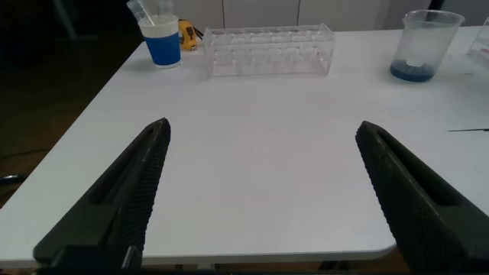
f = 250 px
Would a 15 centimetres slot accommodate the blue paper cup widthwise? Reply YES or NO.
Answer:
YES
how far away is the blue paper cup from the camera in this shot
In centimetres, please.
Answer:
47.4
